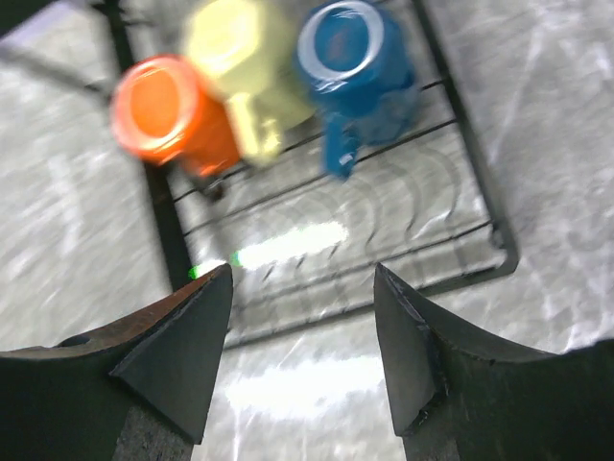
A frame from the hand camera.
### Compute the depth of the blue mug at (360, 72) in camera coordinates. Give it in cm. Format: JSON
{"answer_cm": 22.2}

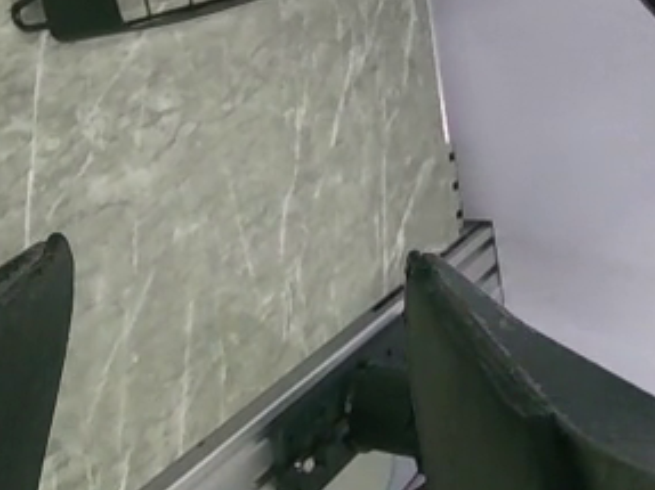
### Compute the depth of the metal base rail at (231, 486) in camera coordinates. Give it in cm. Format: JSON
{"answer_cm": 58.7}

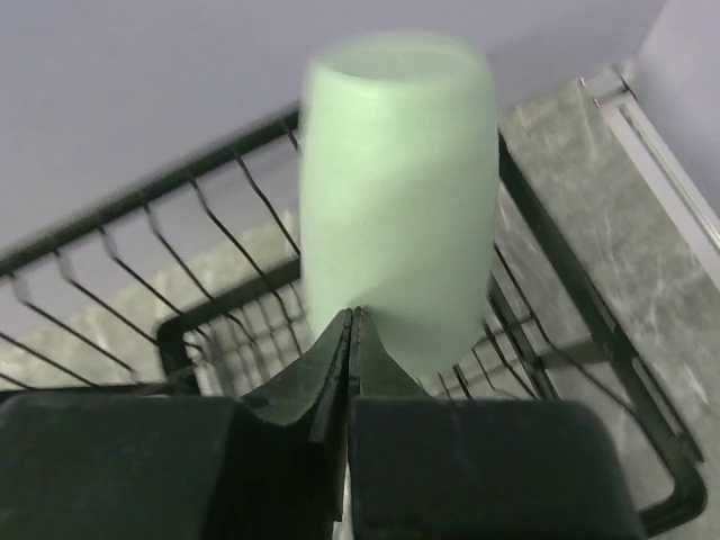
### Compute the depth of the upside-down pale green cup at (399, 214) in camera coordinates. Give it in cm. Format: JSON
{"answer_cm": 14.2}

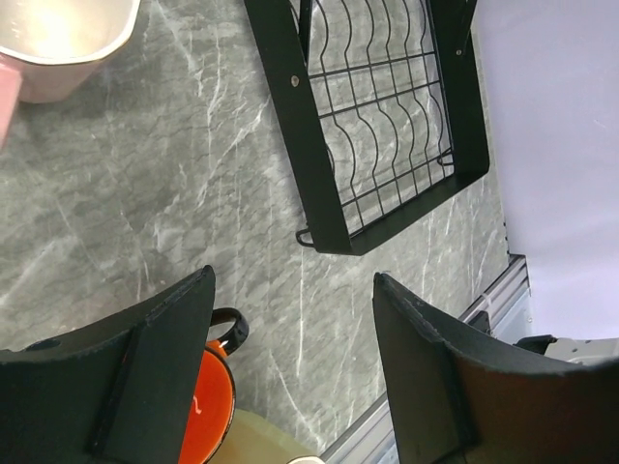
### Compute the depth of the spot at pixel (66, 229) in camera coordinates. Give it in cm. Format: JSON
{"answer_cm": 25.2}

